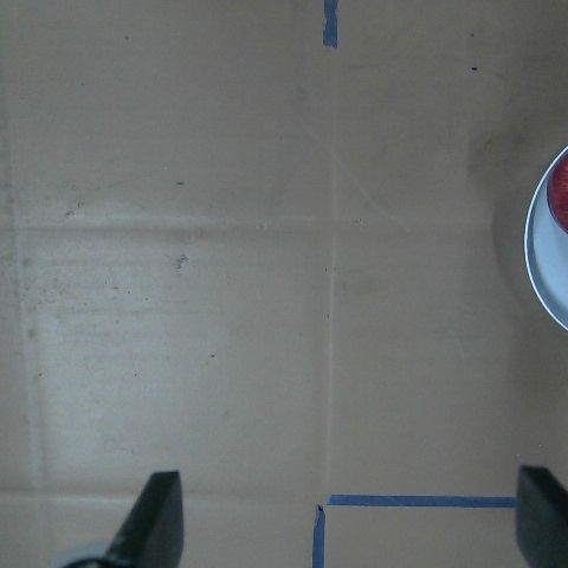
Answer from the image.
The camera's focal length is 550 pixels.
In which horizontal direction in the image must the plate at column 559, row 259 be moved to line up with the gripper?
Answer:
Left
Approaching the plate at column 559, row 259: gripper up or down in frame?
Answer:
Up
